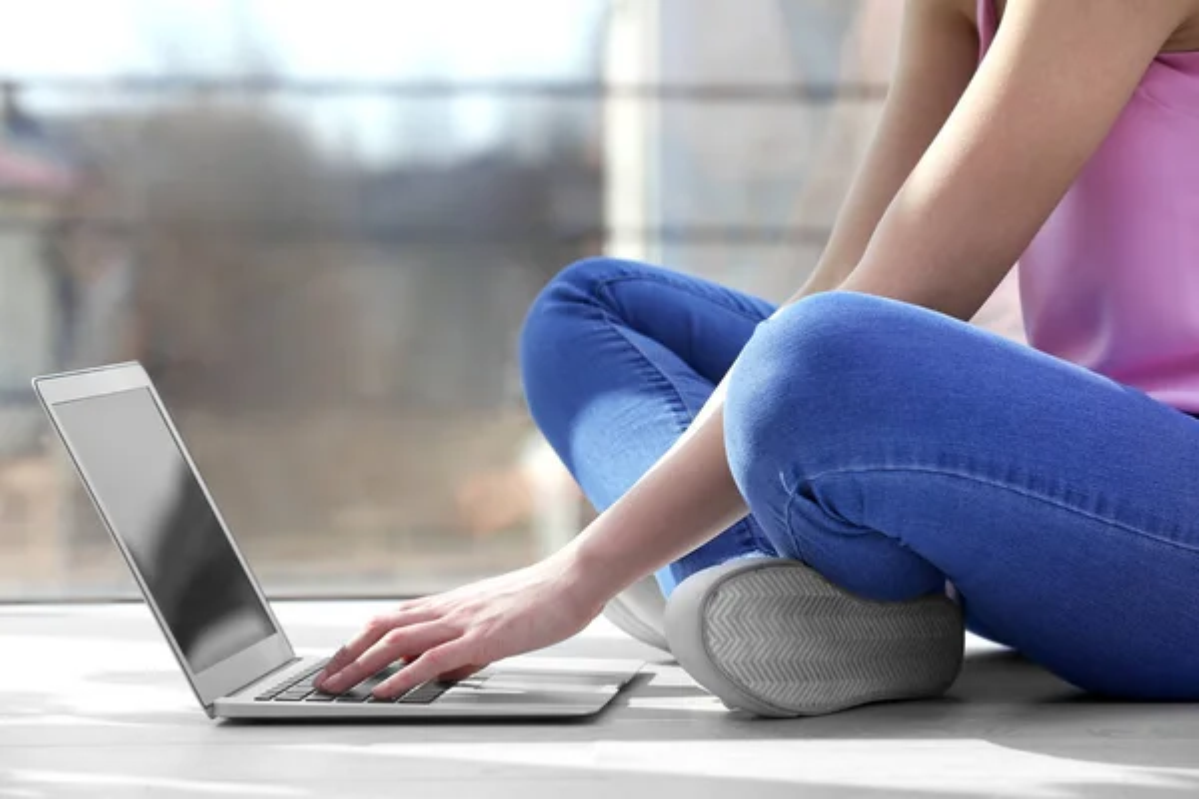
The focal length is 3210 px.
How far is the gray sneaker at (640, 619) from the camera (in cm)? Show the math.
Opposite edges: (653, 575), (653, 648)
True size across the line of sight ~ 5.2 cm
Size in the image = 648 - 575 = 73 px
Distance = focal length * true size / size in the image = 3210 * 5.2 / 73 = 228.7 cm
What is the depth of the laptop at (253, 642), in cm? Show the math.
Opposite edges: (34, 378), (593, 715)
True size across the line of sight ~ 41.1 cm
Size in the image = sqrt((593 - 34)**2 + (715 - 378)**2) = 653 px
Distance = focal length * true size / size in the image = 3210 * 41.1 / 653 = 202.0 cm
